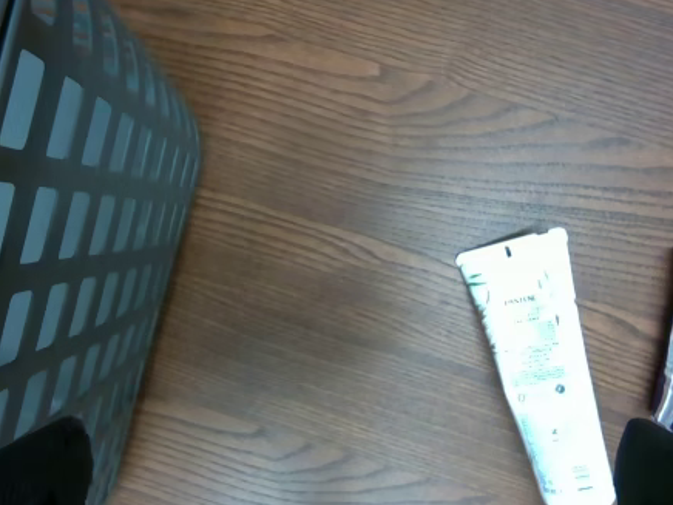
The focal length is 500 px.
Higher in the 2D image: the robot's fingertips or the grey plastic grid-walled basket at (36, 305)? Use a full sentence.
The grey plastic grid-walled basket at (36, 305) is higher in the 2D image.

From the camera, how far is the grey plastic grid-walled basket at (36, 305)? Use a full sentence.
The distance between the lens and the grey plastic grid-walled basket is 177 millimeters.

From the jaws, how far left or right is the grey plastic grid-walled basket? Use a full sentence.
The lateral offset of the grey plastic grid-walled basket from the gripper fingertips is 109 millimeters to the left.

